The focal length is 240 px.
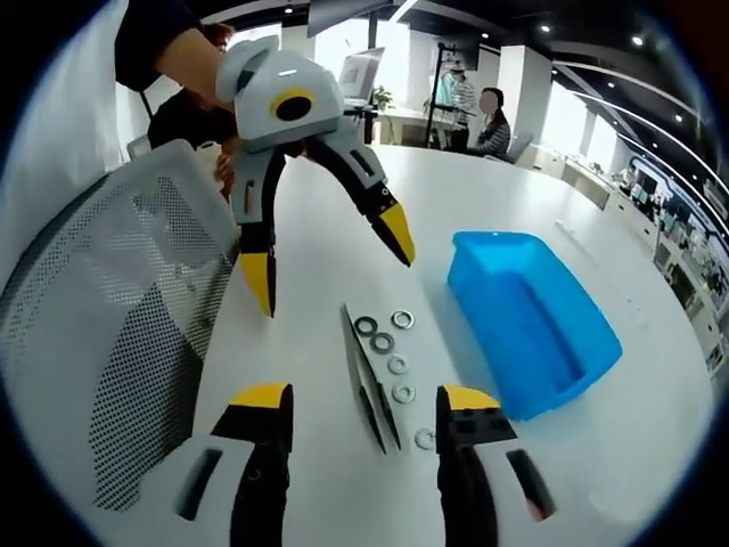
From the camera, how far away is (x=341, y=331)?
185mm

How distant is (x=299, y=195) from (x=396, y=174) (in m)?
0.211

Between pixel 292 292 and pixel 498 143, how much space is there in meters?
2.266

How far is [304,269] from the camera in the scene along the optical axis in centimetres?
23.5

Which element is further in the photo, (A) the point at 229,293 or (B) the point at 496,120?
(B) the point at 496,120

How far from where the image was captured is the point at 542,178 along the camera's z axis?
68.7cm

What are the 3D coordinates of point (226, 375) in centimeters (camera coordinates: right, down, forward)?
(-10.3, 7.1, 14.6)

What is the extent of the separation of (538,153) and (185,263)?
158.76 inches

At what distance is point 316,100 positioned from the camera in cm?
11.6

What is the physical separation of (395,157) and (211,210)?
47.8 centimetres

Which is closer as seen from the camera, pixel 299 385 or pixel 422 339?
pixel 299 385

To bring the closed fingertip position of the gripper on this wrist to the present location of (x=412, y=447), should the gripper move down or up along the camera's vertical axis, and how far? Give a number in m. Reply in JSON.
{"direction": "down", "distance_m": 0.043}

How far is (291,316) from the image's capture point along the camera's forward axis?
19.2cm

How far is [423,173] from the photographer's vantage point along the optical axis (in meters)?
0.479

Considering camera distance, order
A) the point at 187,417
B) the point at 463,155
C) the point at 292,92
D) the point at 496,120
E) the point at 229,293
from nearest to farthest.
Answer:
the point at 292,92 < the point at 187,417 < the point at 229,293 < the point at 463,155 < the point at 496,120

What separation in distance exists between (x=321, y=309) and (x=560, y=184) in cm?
109.4

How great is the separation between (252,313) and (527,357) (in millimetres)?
212

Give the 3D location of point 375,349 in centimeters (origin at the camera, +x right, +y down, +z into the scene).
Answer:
(0.7, 5.2, 17.5)

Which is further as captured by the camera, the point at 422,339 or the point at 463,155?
the point at 463,155

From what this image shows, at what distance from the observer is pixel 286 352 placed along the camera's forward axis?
0.549ft

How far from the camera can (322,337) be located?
0.590 ft

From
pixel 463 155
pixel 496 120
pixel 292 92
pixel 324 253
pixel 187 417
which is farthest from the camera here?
pixel 496 120

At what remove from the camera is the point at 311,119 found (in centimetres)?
13.3

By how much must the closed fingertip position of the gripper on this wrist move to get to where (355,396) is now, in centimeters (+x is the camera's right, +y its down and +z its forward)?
(-1.1, 1.6, 2.1)

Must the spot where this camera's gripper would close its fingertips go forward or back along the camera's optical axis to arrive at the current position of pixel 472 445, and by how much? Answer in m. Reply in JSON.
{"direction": "back", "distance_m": 0.066}

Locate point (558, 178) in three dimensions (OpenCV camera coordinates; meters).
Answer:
(2.351, -1.232, 2.037)

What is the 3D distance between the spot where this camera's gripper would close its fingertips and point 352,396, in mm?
29
